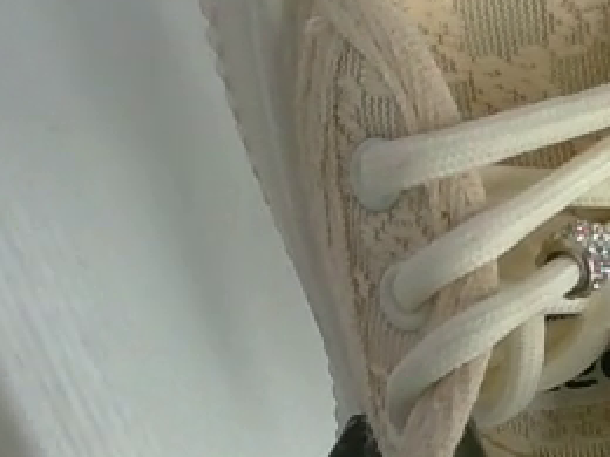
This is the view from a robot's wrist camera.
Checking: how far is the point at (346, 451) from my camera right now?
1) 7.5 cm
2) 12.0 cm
2
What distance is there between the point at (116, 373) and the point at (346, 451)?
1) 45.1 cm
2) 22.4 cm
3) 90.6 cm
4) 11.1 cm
2
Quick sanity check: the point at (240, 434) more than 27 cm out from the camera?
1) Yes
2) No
1
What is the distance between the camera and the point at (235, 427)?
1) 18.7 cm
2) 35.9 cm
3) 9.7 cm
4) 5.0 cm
2
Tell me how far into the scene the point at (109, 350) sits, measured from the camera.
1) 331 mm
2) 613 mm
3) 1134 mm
1
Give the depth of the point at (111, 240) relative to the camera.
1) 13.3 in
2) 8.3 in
1
